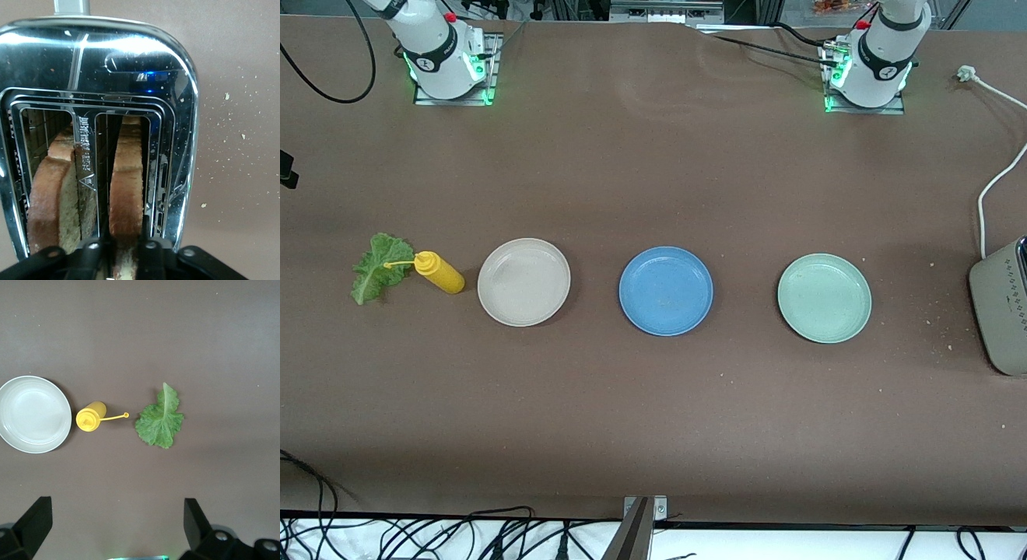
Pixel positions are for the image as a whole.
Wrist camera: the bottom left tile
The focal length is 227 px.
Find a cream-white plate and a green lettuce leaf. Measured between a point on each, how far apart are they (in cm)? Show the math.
Cream-white plate: at (31, 414), depth ≈ 58.1 cm
Green lettuce leaf: at (160, 420), depth ≈ 57.3 cm
Difference in the image plane ≈ 33.2 cm
Depth difference = 58.1 − 57.3 = 0.8 cm
Straight-line distance = √(difference in the image plane² + depth difference²) = √(33.2² + 0.8²) = 33.2 cm
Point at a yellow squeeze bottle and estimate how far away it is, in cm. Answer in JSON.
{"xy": [90, 419], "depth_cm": 43.7}
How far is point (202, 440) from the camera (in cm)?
61.2
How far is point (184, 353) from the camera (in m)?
0.563
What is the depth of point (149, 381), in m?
0.576
